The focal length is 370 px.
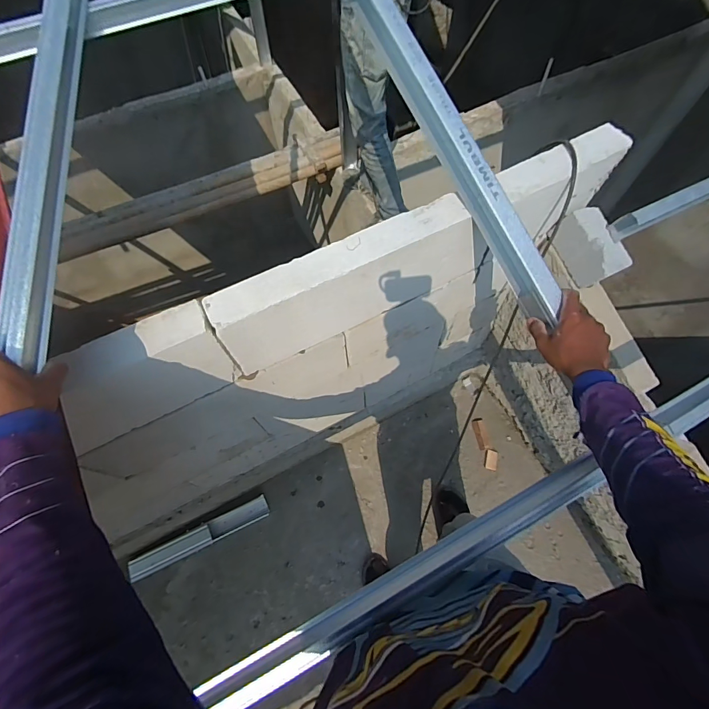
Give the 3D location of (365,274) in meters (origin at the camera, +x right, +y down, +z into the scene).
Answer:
(0.021, -0.147, 0.682)

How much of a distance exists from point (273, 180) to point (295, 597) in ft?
5.888

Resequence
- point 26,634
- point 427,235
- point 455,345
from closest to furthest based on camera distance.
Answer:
point 26,634 < point 427,235 < point 455,345

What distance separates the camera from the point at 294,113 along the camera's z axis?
2097mm

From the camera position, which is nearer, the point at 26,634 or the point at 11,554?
the point at 26,634

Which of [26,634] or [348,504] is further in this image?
[348,504]

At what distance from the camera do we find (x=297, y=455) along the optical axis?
1346 mm

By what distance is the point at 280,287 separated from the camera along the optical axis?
643 millimetres

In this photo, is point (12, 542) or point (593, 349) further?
point (593, 349)

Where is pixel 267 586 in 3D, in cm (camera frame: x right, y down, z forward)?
(-30.4, 80.9, 129.1)

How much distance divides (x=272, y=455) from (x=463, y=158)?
1014 mm

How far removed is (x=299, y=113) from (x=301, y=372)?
1859 mm

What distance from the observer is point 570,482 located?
529 mm

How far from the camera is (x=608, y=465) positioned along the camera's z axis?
0.477 meters

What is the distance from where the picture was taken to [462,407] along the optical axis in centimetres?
154.7

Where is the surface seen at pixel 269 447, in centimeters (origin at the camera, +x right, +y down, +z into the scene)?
(-27.0, 29.6, 117.8)

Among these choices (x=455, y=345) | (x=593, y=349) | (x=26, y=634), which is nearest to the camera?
(x=26, y=634)

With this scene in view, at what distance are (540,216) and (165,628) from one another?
1.633 m

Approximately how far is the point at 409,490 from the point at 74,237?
70.21 inches

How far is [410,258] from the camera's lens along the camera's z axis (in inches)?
28.05

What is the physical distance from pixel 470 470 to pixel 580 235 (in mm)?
943

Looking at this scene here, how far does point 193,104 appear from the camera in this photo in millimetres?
2210

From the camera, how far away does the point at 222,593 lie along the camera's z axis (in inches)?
50.03
